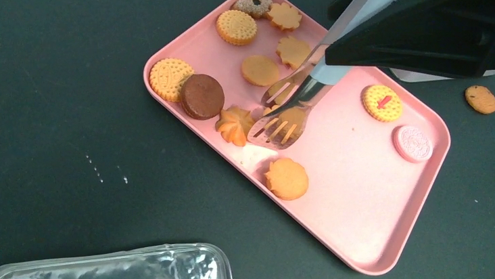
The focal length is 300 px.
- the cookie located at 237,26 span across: 47 millimetres
